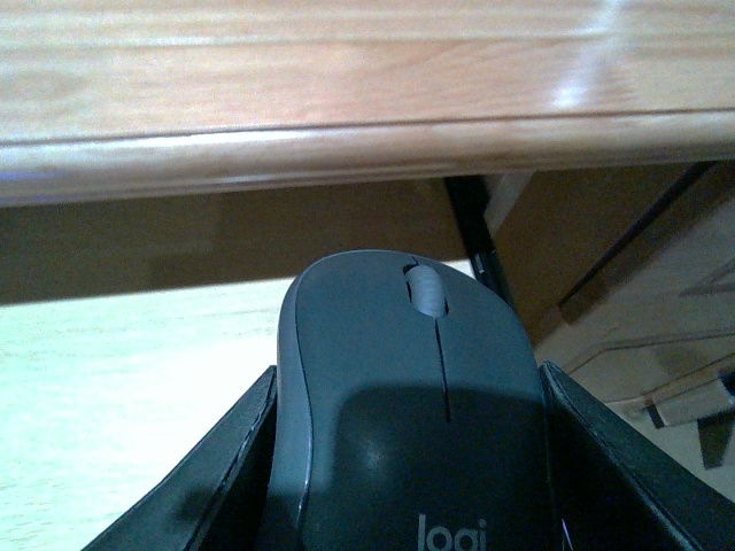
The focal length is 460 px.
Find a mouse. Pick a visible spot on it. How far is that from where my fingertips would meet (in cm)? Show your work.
Where the fingertips would meet: at (403, 383), depth ≈ 10.0 cm
Mouse: at (411, 447), depth ≈ 7.4 cm
Ahead = object depth − fingertip depth = 7.4 − 10.0 = -2.6 cm
Right of the fingertips ≈ -0.1 cm
Down from the fingertips ≈ 0.4 cm
Distance = √(ahead² + right² + down²) = √((-2.6)² + (-0.1)² + 0.4²) = 2.6 cm
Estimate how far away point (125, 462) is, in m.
0.156
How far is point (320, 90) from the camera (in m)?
0.143
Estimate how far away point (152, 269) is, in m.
0.197
